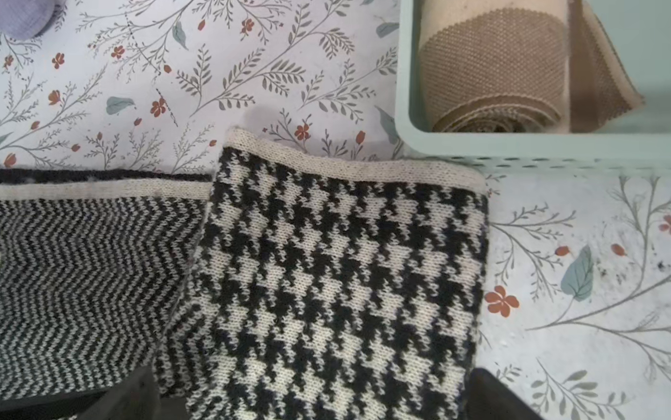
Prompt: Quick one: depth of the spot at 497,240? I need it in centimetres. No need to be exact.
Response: 23 centimeters

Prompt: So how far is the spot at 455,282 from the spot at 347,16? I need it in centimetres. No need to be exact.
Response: 22 centimeters

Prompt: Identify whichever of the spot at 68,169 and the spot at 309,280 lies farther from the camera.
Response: the spot at 68,169

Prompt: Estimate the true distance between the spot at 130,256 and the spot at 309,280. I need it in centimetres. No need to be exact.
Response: 16 centimeters

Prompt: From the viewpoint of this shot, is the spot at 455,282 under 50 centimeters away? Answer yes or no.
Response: yes

